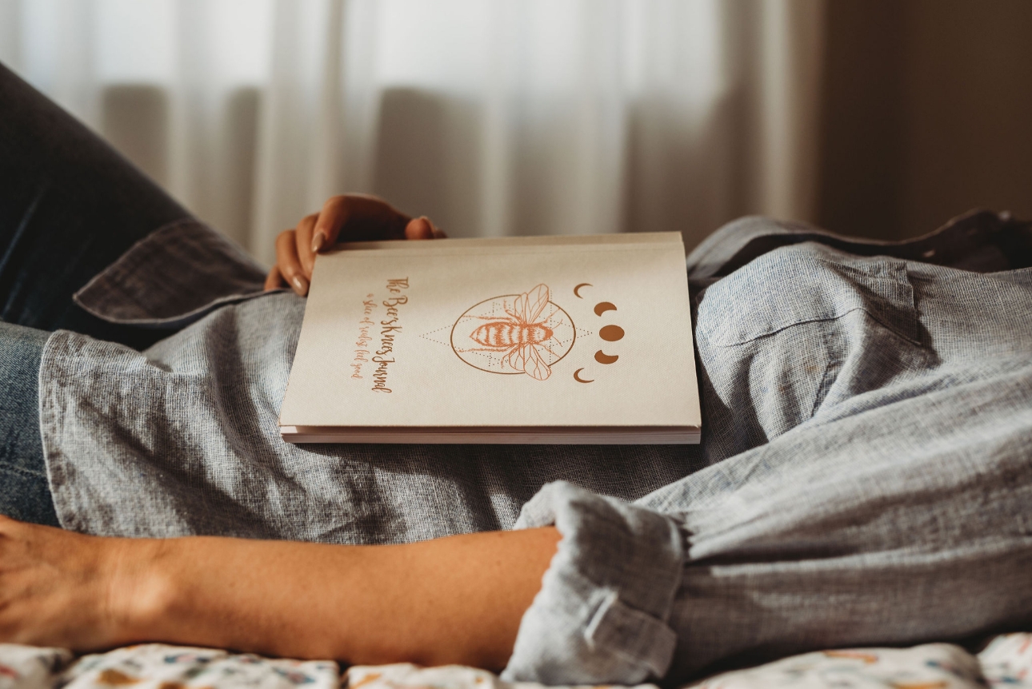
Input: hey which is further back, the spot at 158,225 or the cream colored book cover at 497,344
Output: Given the spot at 158,225 and the cream colored book cover at 497,344, the farther one from the lens is the spot at 158,225.
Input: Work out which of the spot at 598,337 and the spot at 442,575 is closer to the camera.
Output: Of the spot at 598,337 and the spot at 442,575, the camera is closer to the spot at 442,575.
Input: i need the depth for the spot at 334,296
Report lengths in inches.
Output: The distance from the camera to the spot at 334,296 is 21.8 inches.
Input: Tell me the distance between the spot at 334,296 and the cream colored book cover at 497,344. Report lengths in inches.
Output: The 3D distance between the spot at 334,296 and the cream colored book cover at 497,344 comes to 4.3 inches.
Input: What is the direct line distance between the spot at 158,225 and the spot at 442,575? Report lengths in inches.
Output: The segment joining the spot at 158,225 and the spot at 442,575 has a length of 16.2 inches.
